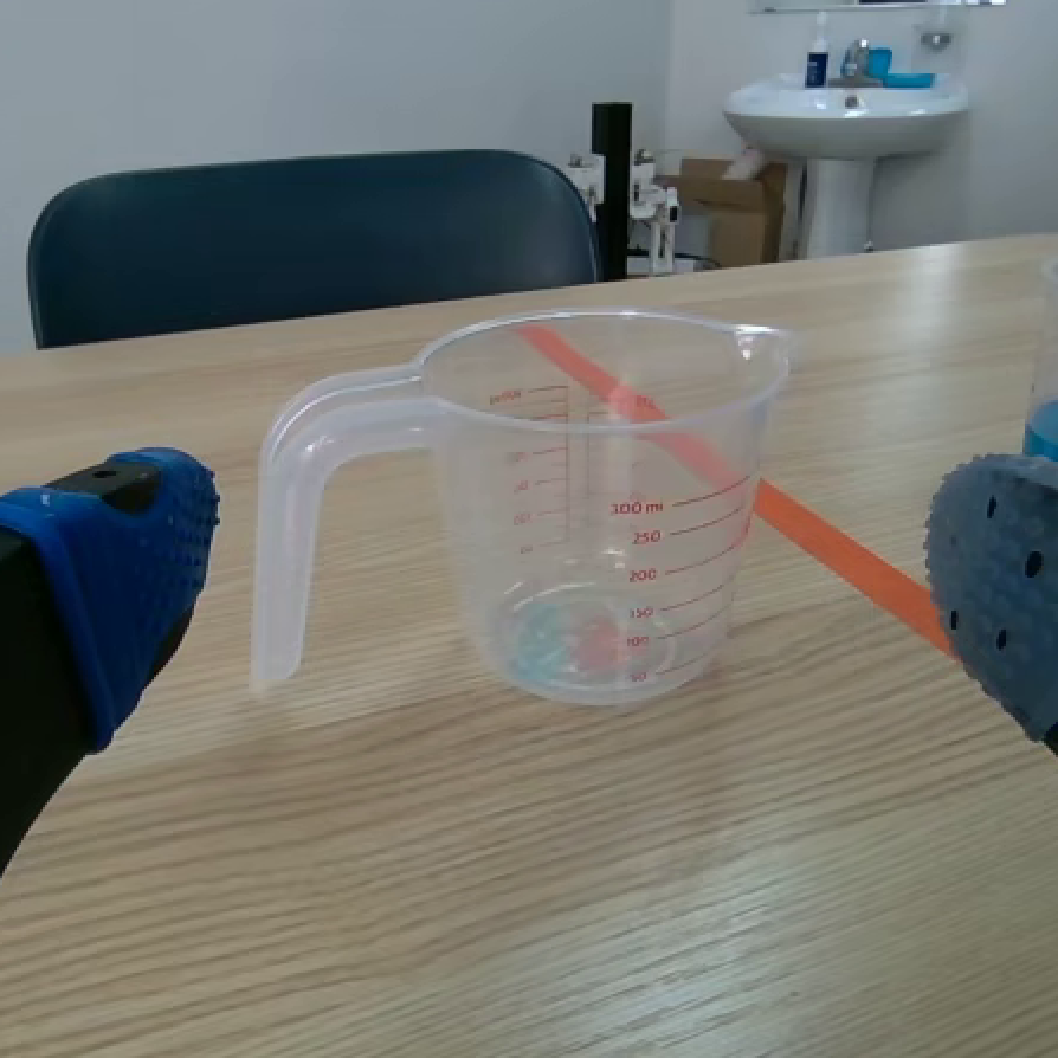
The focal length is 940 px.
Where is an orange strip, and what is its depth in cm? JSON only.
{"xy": [879, 578], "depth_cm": 30.6}
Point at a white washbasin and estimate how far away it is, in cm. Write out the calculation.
Position in the image: (794, 121)
Edges: (727, 115), (957, 122)
Apparent size = sqrt((957 - 727)**2 + (122 - 115)**2) = 230 px
Physical size ~ 52.6 cm
Depth = focal length * physical size / apparent size = 940 * 52.6 / 230 = 215.0 cm
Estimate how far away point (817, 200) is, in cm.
230.5
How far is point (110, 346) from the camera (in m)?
0.56
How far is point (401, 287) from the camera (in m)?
0.74
